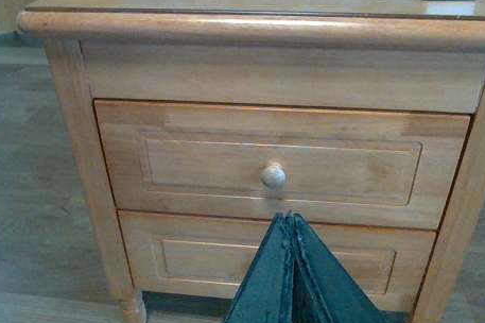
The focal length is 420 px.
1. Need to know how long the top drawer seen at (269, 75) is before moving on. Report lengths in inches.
14.4 inches
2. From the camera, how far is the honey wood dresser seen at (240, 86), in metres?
0.401 metres
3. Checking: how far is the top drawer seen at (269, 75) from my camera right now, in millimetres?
391 millimetres
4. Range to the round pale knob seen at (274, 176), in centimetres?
42.9 centimetres
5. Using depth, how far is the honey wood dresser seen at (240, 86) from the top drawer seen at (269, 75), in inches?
1.2 inches
